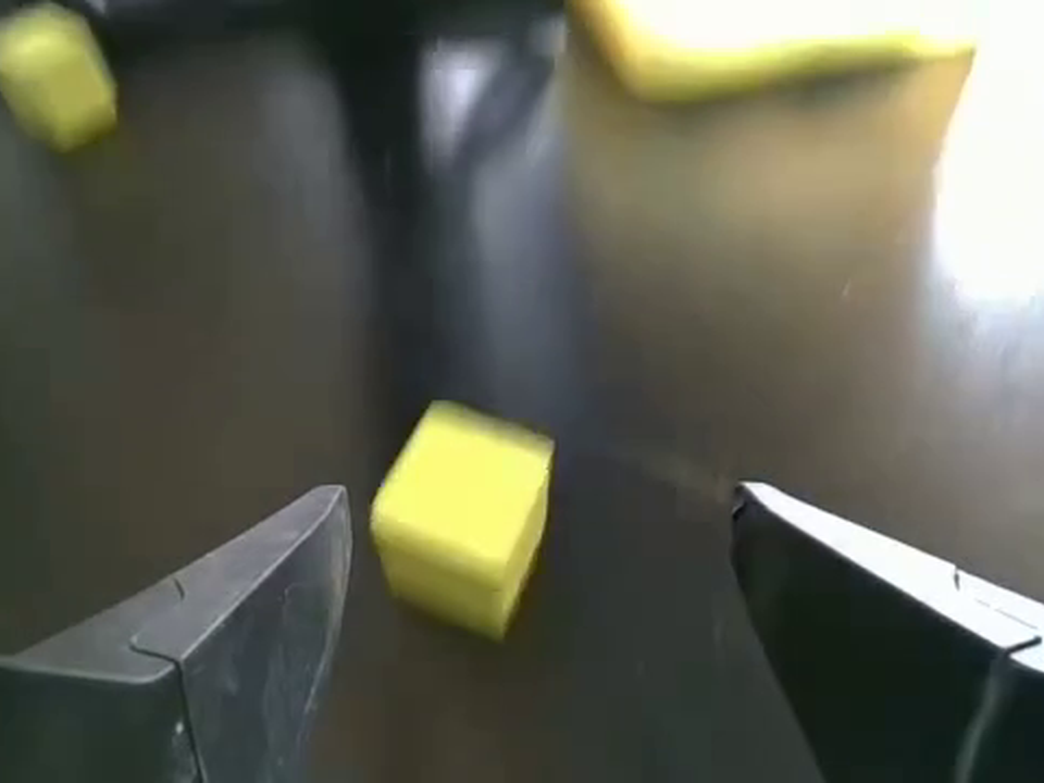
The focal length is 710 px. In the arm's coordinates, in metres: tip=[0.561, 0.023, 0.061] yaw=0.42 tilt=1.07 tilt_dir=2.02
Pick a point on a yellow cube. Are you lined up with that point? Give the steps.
Yellow cube: pixel (44, 61)
Going straight down, the gripper lands at: (542, 651)
Offset right in the picture ≈ -0.176 m
Offset up in the picture ≈ 0.209 m
Picture right, in the arm's axes = (cos(yaw), sin(yaw)) = (cos(0.42), sin(0.42)) = (0.913, 0.408)
Picture up, in the arm's axes = (-sin(yaw), cos(yaw)) = (-0.408, 0.913)
Move = offset right × picture right + offset up × picture up = -0.176 × (0.913, 0.408) + 0.209 × (-0.408, 0.913) = (-0.246, 0.119) m
New position = tip + move = (0.561, 0.023) + (-0.246, 0.119) = (0.315, 0.142) m
Distance to move = √((-0.246)² + 0.119²) = 0.273 m
Lined up (within 0.02 m)? 0.273 ≥ 0.02, so no
